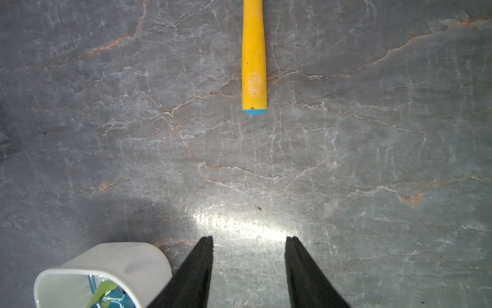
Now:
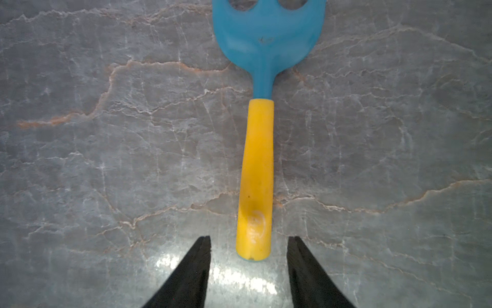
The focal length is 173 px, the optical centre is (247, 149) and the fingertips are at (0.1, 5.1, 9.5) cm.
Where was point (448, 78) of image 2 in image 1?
out of view
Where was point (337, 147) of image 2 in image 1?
[315, 26]
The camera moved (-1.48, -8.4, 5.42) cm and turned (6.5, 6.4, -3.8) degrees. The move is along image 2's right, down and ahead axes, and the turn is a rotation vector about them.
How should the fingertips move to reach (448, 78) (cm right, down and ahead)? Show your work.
Same point in image 1: out of view, so can't triangulate
Estimated depth ~ 11.8 cm
Right of the camera ~ 13.9 cm
Down from the camera ~ -4.5 cm
Offset = (right, down, depth) - fingertips = (13.9, -4.5, 11.8) - (0.1, 5.1, 9.5) = (13.8, -9.6, 2.3) cm
Between the fingers? no
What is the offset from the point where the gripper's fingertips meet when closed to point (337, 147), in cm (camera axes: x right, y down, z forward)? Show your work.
Same point in image 1: (315, 26)
Lens distortion: small, but non-square pixels can throw off triangulation
Estimated depth ~ 12.8 cm
Right of the camera = (x - centre x) * depth / focal length = (337 - 247) * 12.8 / 173 = 6.7 cm
Down from the camera = (y - centre y) * depth / focal length = (147 - 149) * 12.8 / 173 = -0.1 cm
Offset = (right, down, depth) - fingertips = (6.7, -0.1, 12.8) - (0.1, 5.1, 9.5) = (6.6, -5.2, 3.3) cm
Between the fingers? no
